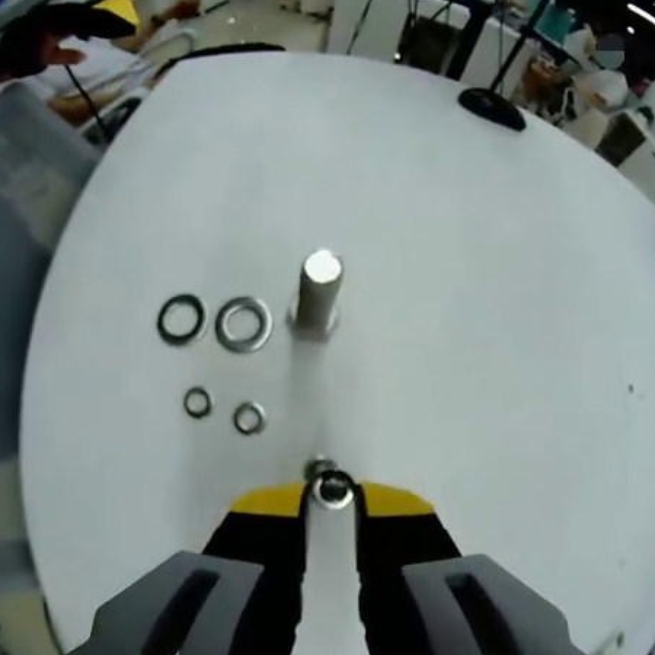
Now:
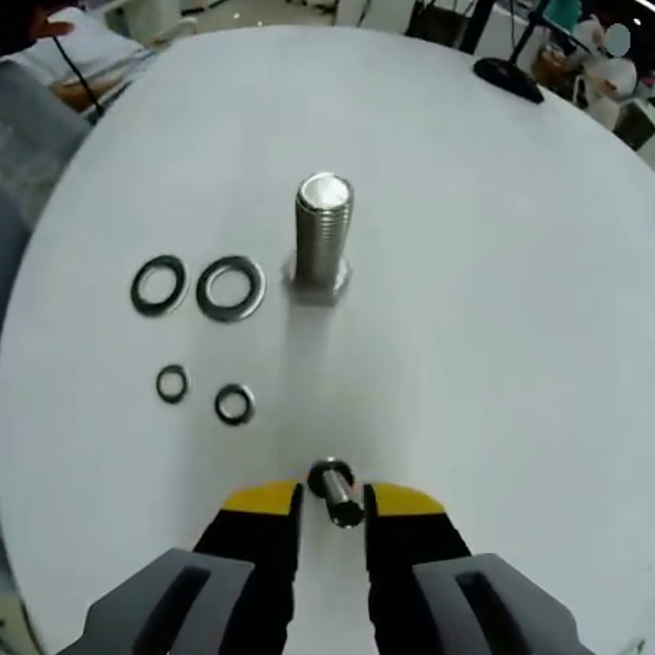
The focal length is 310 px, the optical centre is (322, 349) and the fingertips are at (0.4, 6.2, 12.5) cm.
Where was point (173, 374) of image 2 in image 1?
[198, 394]
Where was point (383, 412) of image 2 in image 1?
[369, 426]
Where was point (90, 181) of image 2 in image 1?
[103, 211]
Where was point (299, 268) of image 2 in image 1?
[300, 310]
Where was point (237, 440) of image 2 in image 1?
[251, 448]
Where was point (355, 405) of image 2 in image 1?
[346, 420]
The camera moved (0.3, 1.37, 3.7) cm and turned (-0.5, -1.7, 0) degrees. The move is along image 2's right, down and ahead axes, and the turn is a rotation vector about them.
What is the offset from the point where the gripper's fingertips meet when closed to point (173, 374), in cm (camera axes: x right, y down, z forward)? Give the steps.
In image 1: (198, 394)
Lens distortion: significant, but it mostly cancels in the depth
With the camera's turn undone = (198, 394) rotated by (0.5, 1.7, 0) degrees = (209, 391)
Parallax in x = 209 − 173 = 36 px
Pixels from centre = 209 − 322 = -113 px
Depth = (focal length × move right − pixels from centre × move ahead) / parallax = (310 × 0.3 − (-113) × 3.7) / 36 = (93 − (-418.1)) / 36 = 511.1 / 36 = 14.2 cm
Right of the camera ≈ -7.4 cm
Down from the camera ≈ 1.2 cm
From the fingertips = (right, down, depth) − fingertips = (-7.4, 1.2, 14.2) − (0.4, 6.2, 12.5) = (-7.8, -5.0, 1.7) cm
Between the fingers? no
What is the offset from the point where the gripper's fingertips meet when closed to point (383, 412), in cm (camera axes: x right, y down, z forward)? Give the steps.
In image 1: (369, 426)
Lens distortion: too large to triangulate
Estimated depth ≈ 13.8 cm
Right of the camera = (x − centre x) × depth / focal length = (383 − 322) × 13.8 / 310 = 2.7 cm
Down from the camera = (y − centre y) × depth / focal length = (412 − 349) × 13.8 / 310 = 2.8 cm
From the fingertips = (right, down, depth) − fingertips = (2.7, 2.8, 13.8) − (0.4, 6.2, 12.5) = (2.3, -3.4, 1.3) cm
Between the fingers? no
